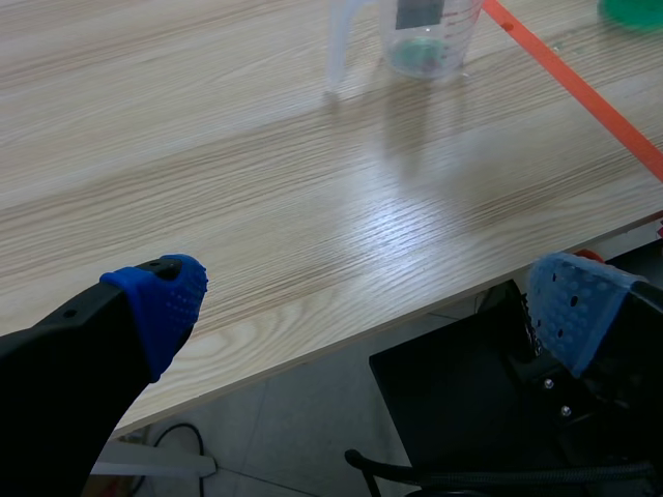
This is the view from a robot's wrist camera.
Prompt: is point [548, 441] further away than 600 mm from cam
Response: no

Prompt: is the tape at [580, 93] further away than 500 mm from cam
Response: no

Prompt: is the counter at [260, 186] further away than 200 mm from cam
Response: yes

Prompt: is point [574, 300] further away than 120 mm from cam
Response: no

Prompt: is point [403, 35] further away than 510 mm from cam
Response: no

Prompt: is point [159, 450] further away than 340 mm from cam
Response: yes

